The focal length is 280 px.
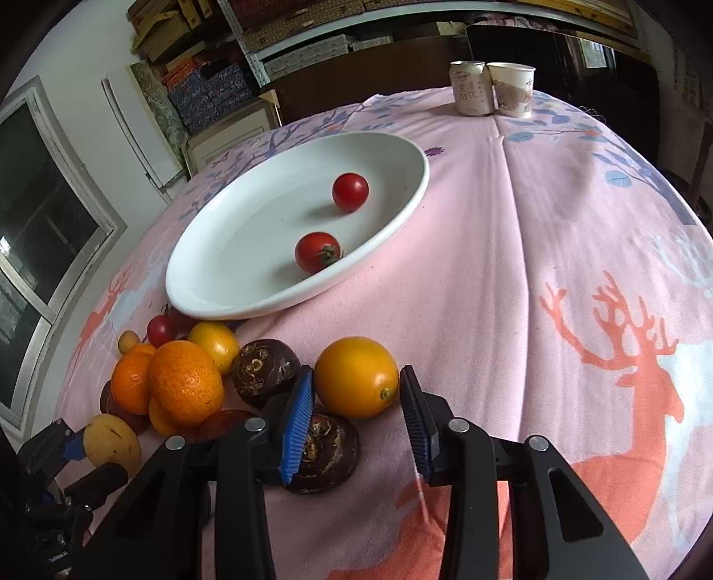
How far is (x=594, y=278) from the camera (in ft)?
0.398

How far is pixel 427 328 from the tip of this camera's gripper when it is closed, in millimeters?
46

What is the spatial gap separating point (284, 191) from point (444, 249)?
203mm

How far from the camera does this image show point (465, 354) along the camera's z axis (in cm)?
12.7

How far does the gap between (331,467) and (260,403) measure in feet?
0.177

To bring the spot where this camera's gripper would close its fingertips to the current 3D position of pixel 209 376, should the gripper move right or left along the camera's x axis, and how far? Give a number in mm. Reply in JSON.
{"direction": "left", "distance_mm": 74}

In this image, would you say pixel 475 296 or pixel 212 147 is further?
pixel 212 147

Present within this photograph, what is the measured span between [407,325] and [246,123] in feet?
4.461

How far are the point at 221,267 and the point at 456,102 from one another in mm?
411

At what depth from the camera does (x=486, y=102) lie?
297 mm

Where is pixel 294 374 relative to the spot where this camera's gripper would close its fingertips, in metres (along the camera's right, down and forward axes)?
(-0.035, 0.000, 0.009)

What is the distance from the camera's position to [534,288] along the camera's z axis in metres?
0.134

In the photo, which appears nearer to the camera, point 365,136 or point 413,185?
point 413,185

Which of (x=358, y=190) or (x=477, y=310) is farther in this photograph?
(x=358, y=190)

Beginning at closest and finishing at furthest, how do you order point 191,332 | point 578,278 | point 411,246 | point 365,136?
point 578,278
point 191,332
point 411,246
point 365,136

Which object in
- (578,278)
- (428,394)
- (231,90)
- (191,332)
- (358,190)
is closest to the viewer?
(428,394)

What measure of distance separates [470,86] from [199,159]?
144.7 cm

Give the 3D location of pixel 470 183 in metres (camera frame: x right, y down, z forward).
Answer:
(0.099, -0.106, 0.211)

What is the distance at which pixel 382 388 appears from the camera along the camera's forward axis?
107 millimetres

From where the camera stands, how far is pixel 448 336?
0.136 m

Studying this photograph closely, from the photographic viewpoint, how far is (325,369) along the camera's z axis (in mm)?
111

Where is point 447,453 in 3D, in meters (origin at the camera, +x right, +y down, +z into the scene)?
(0.026, 0.044, 0.069)

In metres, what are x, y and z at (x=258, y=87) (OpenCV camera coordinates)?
(-0.499, -1.081, 0.985)

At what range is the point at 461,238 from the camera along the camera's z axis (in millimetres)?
175

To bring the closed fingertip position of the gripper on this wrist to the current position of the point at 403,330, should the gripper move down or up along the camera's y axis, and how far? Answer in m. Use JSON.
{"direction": "up", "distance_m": 0.022}

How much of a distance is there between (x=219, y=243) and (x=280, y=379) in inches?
7.86

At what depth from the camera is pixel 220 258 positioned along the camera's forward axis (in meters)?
0.247
